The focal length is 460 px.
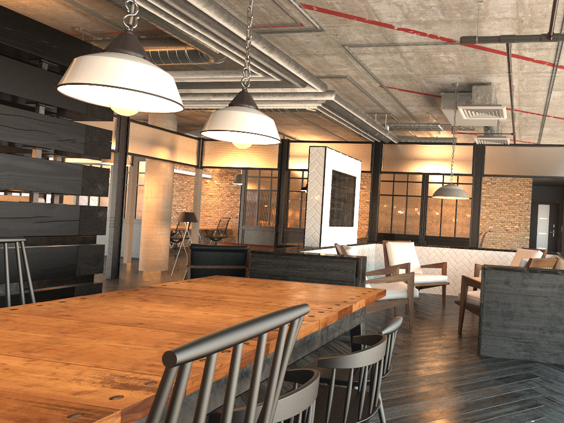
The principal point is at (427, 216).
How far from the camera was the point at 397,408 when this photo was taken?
2.94m

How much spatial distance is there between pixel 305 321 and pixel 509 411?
180 cm

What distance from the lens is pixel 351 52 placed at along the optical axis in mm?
5222

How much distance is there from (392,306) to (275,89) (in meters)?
2.96

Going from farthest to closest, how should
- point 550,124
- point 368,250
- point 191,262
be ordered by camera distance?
point 550,124, point 368,250, point 191,262

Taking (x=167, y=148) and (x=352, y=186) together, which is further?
(x=167, y=148)

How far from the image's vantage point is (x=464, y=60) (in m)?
5.31

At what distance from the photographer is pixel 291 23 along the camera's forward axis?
14.9 feet

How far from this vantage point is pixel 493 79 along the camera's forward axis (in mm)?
5930

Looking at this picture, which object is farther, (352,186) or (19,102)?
(352,186)

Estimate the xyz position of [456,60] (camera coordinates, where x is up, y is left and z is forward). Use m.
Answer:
(1.80, -0.34, 5.32)

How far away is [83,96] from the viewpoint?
1.58 meters

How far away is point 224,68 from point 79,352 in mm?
5595

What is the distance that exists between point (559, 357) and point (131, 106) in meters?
3.73

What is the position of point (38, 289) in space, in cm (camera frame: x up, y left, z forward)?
(-66, 345, 407)

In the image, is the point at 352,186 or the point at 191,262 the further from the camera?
the point at 352,186

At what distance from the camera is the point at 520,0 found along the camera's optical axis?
12.6 ft

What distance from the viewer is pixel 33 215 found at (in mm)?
3945

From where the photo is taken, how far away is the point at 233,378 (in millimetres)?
682

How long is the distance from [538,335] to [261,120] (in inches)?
121

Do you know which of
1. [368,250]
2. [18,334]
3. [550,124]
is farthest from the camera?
[550,124]

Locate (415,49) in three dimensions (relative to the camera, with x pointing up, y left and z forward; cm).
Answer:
(183, 14, 505)

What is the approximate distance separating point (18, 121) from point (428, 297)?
17.8 ft
